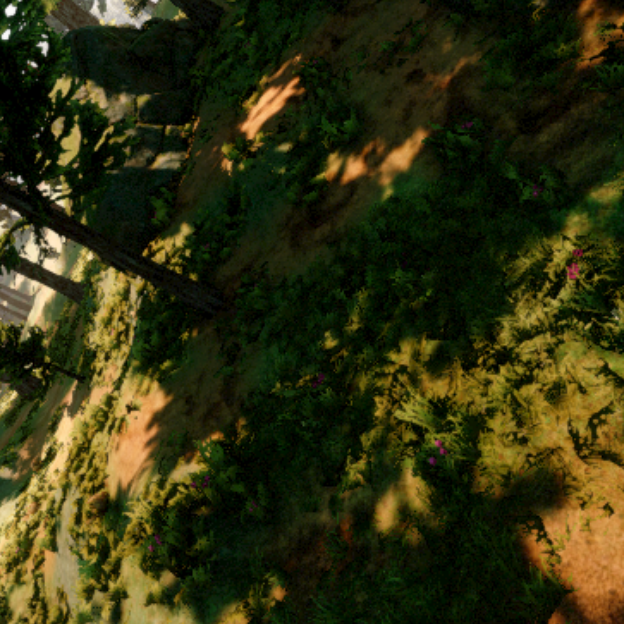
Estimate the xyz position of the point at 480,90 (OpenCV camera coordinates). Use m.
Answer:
(1.67, -2.26, 5.56)

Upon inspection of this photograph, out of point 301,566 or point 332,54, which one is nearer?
point 301,566

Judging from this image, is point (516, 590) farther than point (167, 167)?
No

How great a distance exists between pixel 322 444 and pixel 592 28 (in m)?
4.30

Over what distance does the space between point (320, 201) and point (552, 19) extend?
3.26 metres

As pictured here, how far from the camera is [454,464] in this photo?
4.17 meters

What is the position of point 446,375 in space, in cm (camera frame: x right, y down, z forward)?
(99, 44, 461)

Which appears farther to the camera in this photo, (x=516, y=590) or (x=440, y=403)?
(x=440, y=403)

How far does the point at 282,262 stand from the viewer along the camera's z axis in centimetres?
744

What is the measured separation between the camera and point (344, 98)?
7552 millimetres

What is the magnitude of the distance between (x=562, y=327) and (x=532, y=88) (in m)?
2.34

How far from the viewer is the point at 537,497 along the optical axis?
3684 mm

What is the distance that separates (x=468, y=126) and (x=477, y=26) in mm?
1652

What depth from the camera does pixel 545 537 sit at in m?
3.53

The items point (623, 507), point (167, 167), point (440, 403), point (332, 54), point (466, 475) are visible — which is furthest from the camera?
point (167, 167)

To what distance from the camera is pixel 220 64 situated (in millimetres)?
10400

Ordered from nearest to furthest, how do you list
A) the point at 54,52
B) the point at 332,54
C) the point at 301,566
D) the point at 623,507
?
the point at 623,507
the point at 301,566
the point at 54,52
the point at 332,54

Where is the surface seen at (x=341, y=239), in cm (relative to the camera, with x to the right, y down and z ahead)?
(31, -88, 653)

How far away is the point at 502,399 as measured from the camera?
4075mm

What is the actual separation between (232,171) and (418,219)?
4.06 meters

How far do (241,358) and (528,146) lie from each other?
4057 mm

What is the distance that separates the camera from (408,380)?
491 cm

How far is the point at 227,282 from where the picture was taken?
8.22 meters
